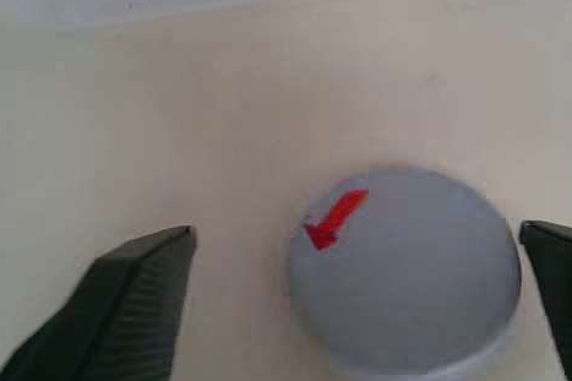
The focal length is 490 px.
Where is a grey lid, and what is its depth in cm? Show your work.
Position in the image: (403, 279)
Endpoints: (334, 185), (476, 367)
Span in pixels = sqrt((476 - 334)^2 + (367 - 185)^2) = 231 px
Actual span: about 4.9 cm
Depth = focal length * actual span / span in pixels = 490 * 4.9 / 231 = 10.4 cm
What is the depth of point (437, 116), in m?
0.15
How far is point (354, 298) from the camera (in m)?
0.10
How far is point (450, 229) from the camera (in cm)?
10.3
